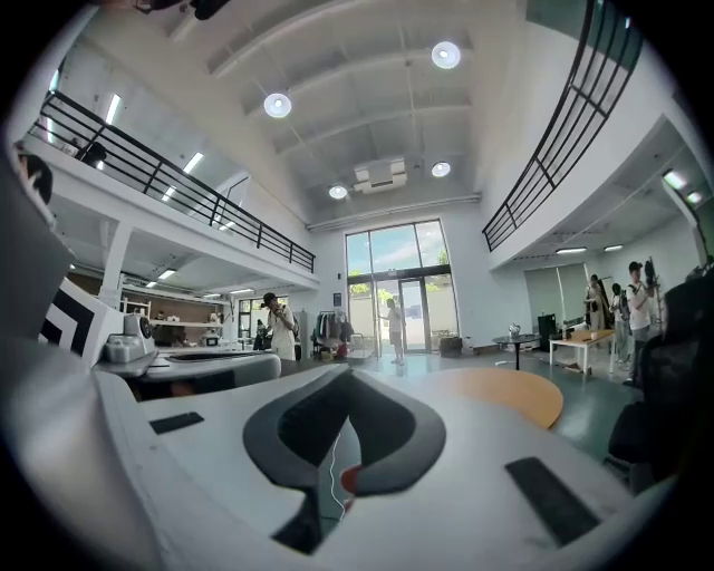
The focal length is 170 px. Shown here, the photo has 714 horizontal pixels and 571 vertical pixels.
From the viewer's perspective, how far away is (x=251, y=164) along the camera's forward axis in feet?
10.140

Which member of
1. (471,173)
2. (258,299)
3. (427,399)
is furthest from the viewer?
(258,299)

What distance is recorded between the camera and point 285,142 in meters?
3.353

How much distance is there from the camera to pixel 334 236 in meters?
5.549

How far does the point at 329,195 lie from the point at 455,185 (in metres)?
4.084

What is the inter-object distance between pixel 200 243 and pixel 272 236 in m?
1.906

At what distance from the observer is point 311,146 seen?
356.1 cm

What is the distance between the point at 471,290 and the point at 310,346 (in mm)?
4959

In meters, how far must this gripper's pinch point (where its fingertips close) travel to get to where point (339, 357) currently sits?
4.683

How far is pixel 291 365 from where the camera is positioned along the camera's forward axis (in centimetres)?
153.4

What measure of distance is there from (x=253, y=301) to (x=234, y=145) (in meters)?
5.446

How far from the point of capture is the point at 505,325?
3439 mm

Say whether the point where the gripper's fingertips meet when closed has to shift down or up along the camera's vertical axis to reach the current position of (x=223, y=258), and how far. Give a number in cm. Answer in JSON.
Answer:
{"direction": "up", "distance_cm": 47.9}

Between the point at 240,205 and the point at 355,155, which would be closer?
the point at 240,205

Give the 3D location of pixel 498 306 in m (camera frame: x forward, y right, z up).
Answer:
(3.606, 3.817, -0.604)

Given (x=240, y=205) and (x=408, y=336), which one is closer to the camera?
(x=240, y=205)

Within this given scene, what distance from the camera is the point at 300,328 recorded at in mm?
4962

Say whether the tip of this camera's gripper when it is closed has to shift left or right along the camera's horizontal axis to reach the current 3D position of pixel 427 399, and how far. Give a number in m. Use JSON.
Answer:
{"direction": "right", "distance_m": 0.388}

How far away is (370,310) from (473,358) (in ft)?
9.729

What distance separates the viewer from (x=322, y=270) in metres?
5.402

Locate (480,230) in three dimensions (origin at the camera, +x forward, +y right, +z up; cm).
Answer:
(406.8, 367.2, 153.0)

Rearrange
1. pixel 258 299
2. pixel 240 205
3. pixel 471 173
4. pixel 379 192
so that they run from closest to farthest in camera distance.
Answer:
1. pixel 240 205
2. pixel 471 173
3. pixel 379 192
4. pixel 258 299

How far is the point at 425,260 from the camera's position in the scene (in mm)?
4684

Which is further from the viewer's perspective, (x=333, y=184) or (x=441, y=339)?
(x=333, y=184)

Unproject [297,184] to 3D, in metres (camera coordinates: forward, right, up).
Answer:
(4.585, -1.702, 3.021)

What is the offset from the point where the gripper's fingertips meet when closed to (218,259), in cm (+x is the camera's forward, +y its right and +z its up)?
(231.0, -229.9, 46.3)

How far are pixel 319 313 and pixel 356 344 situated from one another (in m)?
1.403
